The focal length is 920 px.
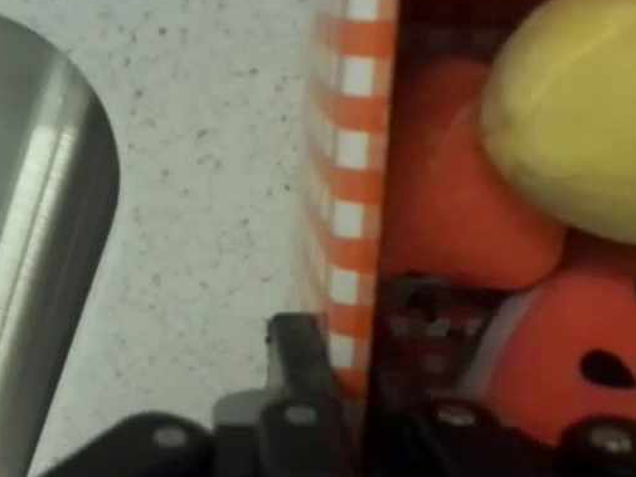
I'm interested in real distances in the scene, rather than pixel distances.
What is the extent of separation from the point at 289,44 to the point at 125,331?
0.087m

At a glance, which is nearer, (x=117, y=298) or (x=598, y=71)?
(x=598, y=71)

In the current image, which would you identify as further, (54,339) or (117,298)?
(54,339)

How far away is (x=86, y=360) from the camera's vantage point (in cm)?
24.6

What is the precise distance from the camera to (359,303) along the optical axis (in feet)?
0.477

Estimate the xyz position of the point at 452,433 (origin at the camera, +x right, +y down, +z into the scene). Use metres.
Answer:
(0.017, 0.026, 0.128)

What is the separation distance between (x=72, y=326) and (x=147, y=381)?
2.7 cm

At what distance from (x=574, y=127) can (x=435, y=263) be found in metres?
0.053

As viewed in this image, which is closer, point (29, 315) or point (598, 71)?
point (598, 71)

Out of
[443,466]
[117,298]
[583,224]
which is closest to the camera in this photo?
[443,466]

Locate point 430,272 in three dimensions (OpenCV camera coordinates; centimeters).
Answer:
(2.3, 0.7, 20.3)

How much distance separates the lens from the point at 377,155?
139 mm

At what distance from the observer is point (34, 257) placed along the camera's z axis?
364 mm

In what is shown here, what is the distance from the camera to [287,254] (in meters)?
0.249

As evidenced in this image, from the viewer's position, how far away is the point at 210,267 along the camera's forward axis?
246 mm

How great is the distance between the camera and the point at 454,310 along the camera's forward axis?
238 mm

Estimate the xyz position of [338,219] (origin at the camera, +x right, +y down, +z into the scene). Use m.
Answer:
(0.003, -0.003, 0.141)

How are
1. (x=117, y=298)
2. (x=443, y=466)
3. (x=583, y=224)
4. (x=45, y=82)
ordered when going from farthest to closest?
(x=45, y=82), (x=117, y=298), (x=583, y=224), (x=443, y=466)

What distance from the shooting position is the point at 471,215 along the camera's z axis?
18.9 centimetres

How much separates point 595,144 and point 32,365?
27.3 cm

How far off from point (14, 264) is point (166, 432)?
27.2cm

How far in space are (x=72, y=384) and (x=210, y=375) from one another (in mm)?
39

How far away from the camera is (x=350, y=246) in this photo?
0.467 ft
